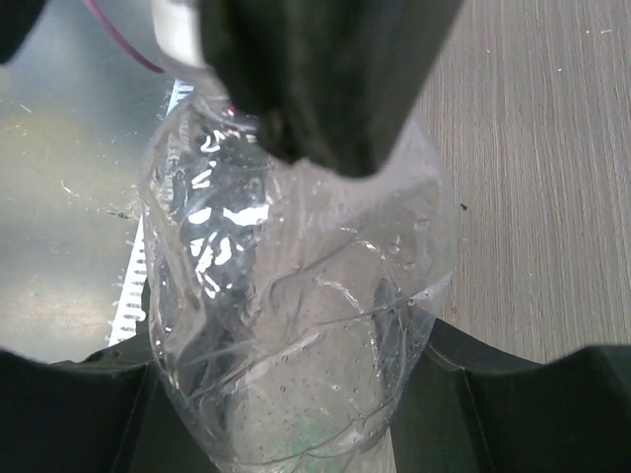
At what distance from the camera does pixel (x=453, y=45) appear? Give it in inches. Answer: 16.2
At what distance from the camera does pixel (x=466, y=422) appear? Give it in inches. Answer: 2.2
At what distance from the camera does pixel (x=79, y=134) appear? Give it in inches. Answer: 17.3
